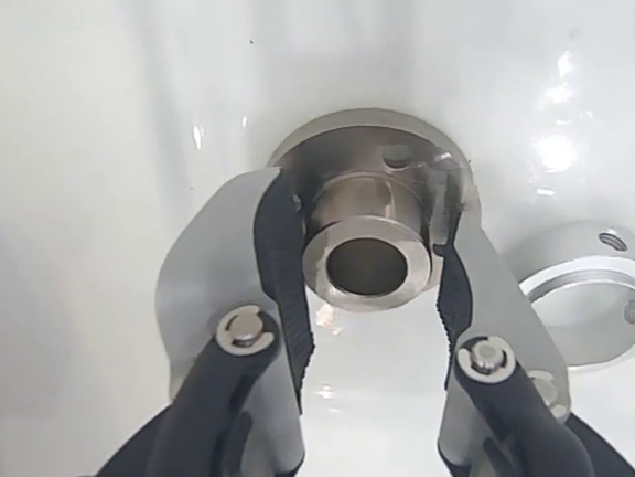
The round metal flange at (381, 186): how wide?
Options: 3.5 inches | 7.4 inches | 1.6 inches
1.6 inches
